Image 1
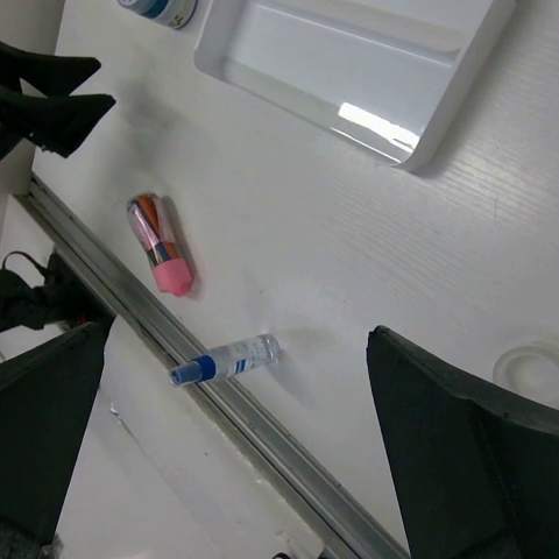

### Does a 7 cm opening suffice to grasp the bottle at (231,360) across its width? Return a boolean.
true

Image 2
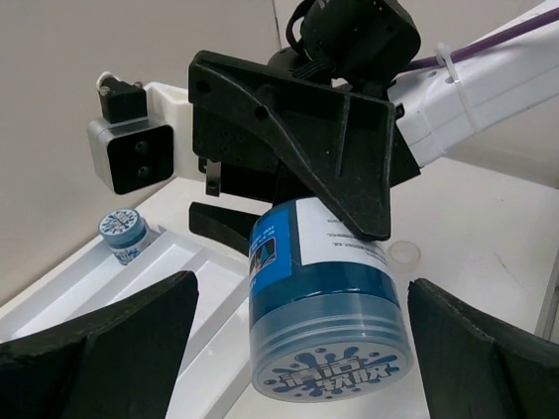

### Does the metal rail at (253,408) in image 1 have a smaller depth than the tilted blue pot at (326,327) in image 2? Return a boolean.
false

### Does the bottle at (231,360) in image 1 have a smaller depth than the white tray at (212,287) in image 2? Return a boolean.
true

